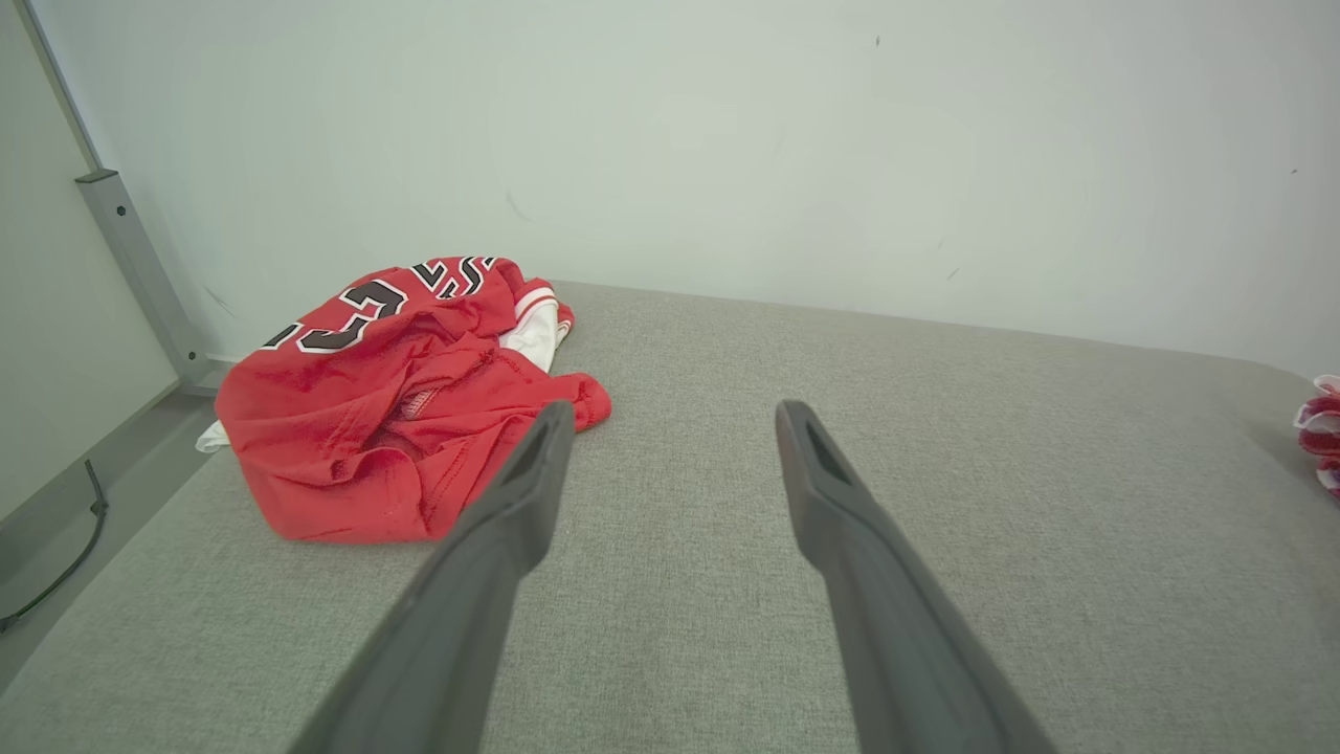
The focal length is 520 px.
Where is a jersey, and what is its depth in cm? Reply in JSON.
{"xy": [399, 418], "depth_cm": 30.6}
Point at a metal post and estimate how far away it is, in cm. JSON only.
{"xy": [136, 271], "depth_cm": 65.0}
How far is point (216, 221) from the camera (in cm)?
65.6
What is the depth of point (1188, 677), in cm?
23.4
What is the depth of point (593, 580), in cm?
24.6
